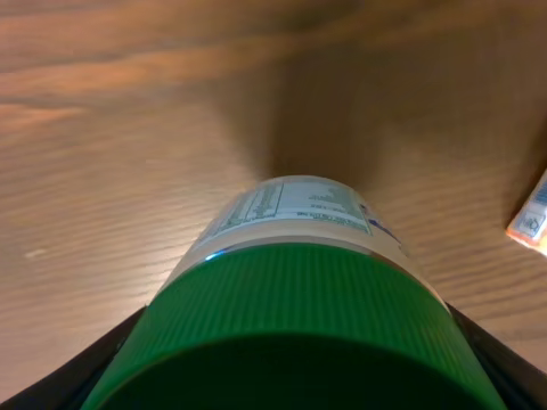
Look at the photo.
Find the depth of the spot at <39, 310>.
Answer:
Roughly 206 millimeters from the viewpoint.
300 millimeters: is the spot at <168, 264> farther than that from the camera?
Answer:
no
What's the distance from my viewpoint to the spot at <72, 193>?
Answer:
I'd estimate 194 millimeters.
